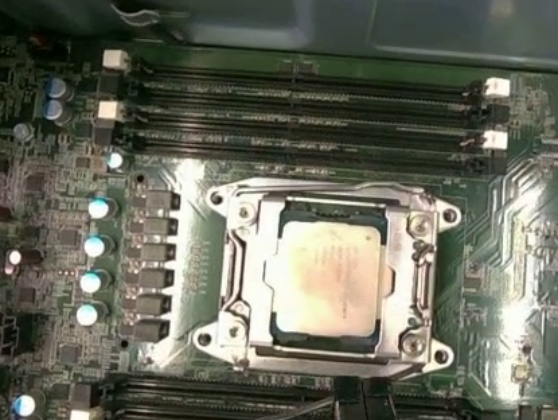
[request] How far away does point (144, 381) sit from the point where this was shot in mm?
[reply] 213
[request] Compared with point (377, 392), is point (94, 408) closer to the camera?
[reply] No
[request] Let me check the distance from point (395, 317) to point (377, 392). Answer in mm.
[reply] 62
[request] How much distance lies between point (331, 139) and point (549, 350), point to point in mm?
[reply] 122
